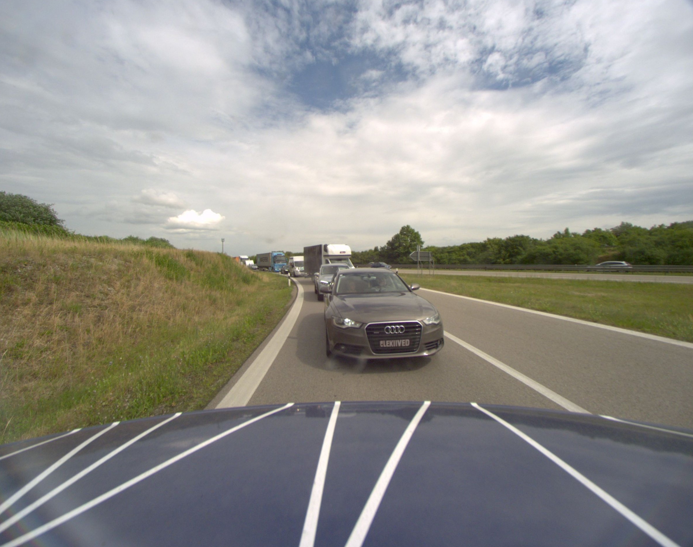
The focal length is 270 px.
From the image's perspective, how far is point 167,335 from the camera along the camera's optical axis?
24.0 ft

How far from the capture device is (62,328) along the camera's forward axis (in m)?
5.69

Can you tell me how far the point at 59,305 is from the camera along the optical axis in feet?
20.1

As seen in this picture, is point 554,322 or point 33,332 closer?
point 33,332

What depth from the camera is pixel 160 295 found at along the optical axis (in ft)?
31.8

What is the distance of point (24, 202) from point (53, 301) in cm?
6855

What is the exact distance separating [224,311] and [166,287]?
7.70 ft

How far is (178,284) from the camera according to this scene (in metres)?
11.8

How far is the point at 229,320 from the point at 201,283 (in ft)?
18.7

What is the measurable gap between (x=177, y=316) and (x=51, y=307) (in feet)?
10.6

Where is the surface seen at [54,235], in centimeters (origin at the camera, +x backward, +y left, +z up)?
(-2557, 2937, 385)

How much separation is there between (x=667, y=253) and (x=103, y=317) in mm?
60235

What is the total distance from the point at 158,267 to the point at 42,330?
25.7ft

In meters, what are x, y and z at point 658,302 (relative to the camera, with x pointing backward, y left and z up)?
(-12.67, -14.25, -1.31)

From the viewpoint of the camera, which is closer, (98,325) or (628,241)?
(98,325)

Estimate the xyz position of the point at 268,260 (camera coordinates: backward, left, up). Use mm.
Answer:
(-56057, 16892, 2793)

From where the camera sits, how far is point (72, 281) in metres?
7.28

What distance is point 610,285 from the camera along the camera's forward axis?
18.4 metres

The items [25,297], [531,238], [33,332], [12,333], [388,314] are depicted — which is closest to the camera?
[388,314]

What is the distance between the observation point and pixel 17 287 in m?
5.73

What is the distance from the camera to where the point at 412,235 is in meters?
76.2

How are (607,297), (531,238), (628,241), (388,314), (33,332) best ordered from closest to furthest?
1. (388,314)
2. (33,332)
3. (607,297)
4. (628,241)
5. (531,238)

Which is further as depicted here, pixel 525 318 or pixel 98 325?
pixel 525 318
